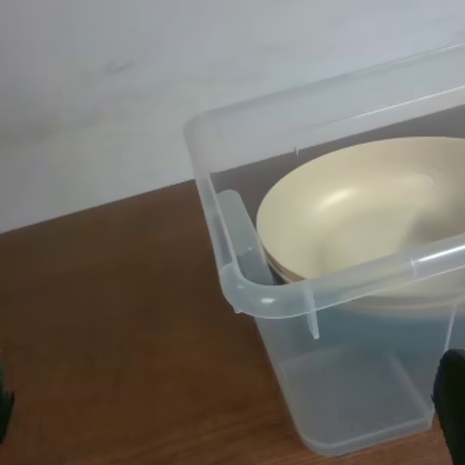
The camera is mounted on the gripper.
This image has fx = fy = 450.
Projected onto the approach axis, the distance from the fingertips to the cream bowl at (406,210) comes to 27.7 cm.
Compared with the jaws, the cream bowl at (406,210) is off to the right.
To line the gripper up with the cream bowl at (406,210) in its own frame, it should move 15.4 cm right and 9.1 cm down.
